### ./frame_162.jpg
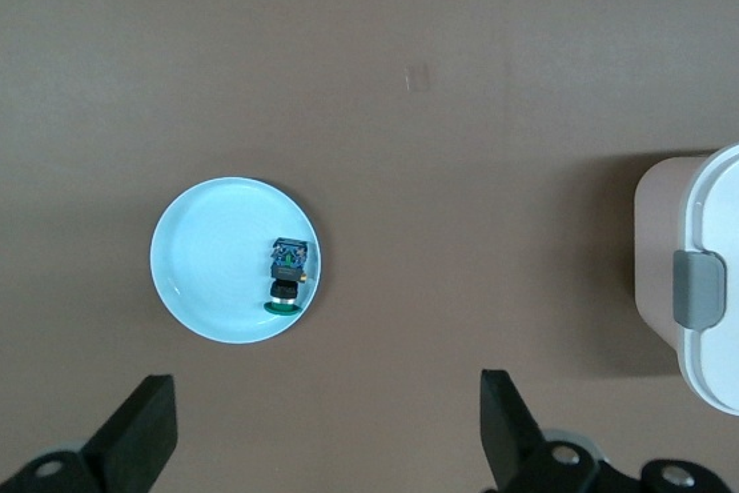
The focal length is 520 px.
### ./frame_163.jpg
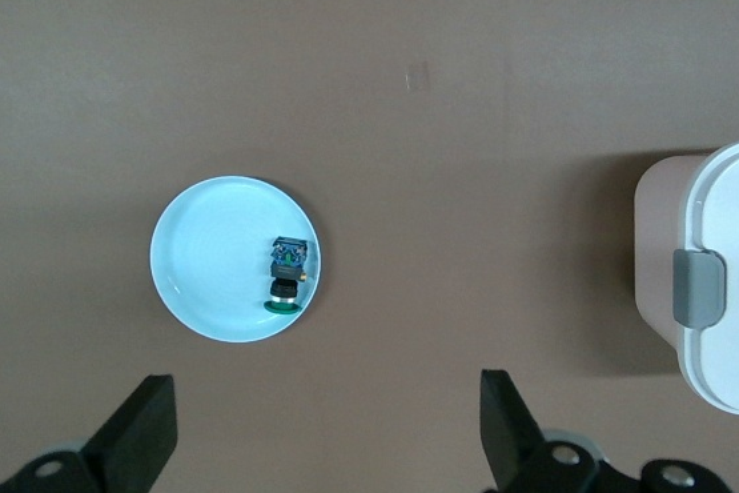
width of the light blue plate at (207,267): 0.185 m
